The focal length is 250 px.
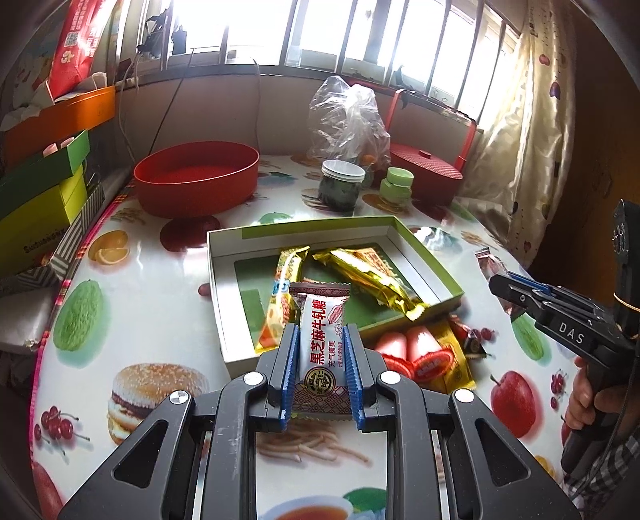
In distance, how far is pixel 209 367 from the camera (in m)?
0.172

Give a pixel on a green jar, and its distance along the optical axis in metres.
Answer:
[396, 184], 0.409 metres

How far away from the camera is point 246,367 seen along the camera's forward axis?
6.07 inches

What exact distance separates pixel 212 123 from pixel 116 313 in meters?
0.471

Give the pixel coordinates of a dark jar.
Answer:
(340,184)

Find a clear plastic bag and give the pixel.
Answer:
[348,116]

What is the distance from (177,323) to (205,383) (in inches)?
2.54

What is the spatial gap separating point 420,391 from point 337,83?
0.501 metres

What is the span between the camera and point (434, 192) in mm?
477

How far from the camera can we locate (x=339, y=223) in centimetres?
29.9

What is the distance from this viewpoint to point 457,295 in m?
0.231

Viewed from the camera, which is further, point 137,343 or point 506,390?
point 506,390

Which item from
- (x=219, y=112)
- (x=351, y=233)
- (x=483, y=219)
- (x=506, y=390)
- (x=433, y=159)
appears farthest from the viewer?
(x=483, y=219)

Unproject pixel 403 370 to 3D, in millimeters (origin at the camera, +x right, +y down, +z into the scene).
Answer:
(62, 73, 160)

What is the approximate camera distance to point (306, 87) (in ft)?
1.517

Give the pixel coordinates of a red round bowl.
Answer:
(196,176)

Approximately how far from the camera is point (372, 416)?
65 millimetres

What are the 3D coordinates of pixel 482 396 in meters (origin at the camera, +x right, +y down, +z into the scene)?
(0.167, 0.129, 0.184)

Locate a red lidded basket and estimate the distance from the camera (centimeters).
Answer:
(428, 168), 44.9 centimeters

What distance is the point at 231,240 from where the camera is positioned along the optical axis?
10.00 inches

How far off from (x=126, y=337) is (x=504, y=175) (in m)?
1.048

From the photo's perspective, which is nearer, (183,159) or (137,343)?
(137,343)

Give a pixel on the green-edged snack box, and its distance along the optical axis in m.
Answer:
(224, 304), 0.217 m
